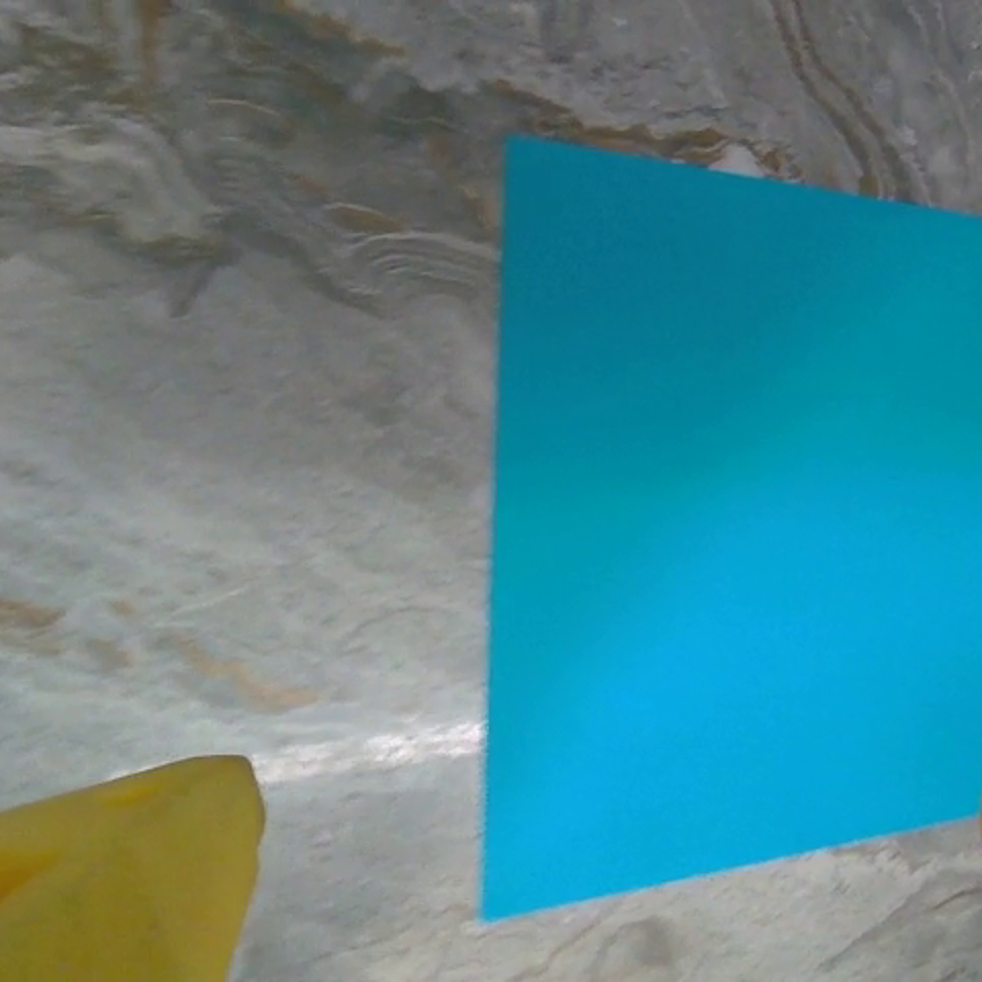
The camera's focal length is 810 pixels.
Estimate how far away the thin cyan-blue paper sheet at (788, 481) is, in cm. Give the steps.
Actual size: about 19.5 cm
Edges: (775, 856), (799, 187)
Apparent size = sqrt((799 - 775)^2 + (856 - 187)^2) = 669 px
Depth = focal length * actual size / apparent size = 810 * 19.5 / 669 = 23.6 cm
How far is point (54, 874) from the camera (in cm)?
6.5
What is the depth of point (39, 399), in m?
0.155
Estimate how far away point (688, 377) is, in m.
0.209
